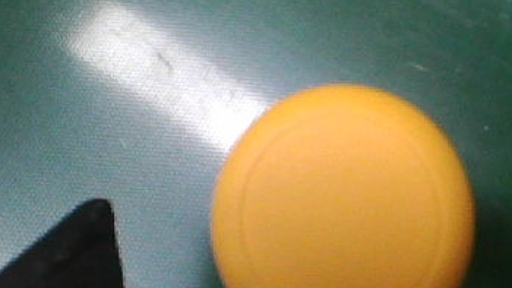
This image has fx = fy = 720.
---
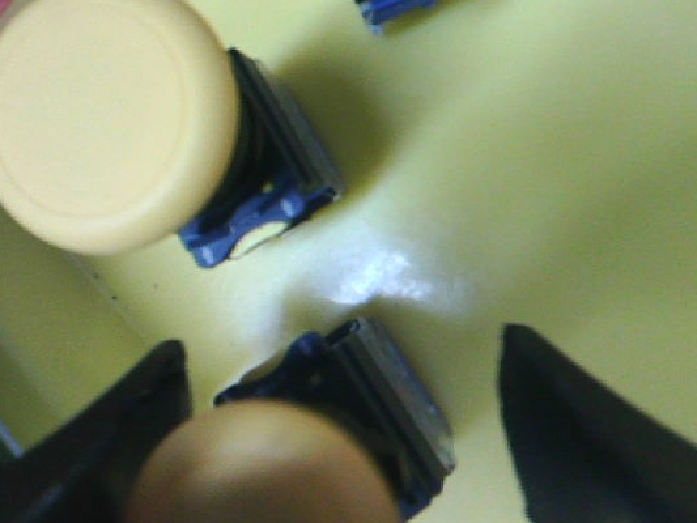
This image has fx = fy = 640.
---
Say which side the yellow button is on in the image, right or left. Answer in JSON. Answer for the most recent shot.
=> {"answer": "left"}
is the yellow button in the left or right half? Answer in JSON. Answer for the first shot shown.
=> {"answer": "right"}
